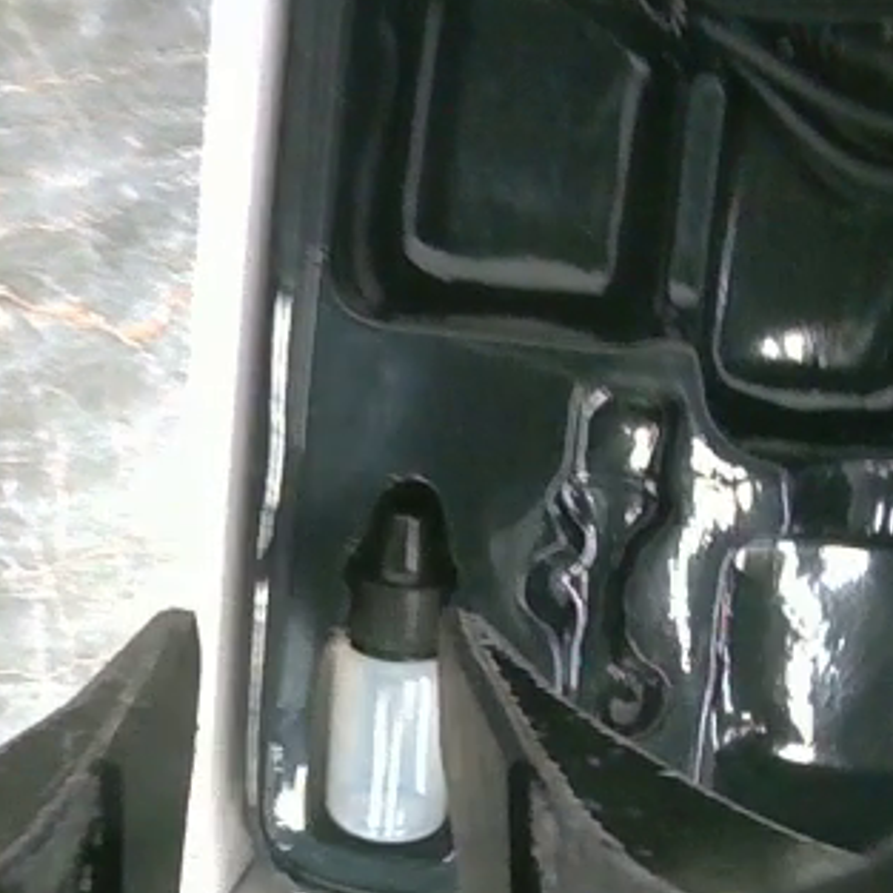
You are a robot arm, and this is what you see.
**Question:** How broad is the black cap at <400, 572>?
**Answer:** 1.6 cm

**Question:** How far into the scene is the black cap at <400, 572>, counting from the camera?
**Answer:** 17.4 cm

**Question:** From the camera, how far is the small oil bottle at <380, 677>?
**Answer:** 17.7 cm

